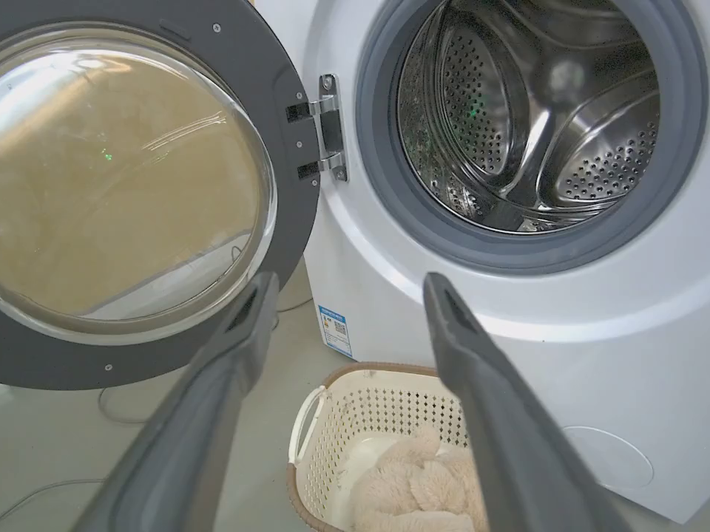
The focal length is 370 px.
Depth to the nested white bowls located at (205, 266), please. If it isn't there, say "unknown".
unknown
From where this photo was taken, how far away is the door located at (93, 185)? If it isn't there, say "unknown".
0.325 m
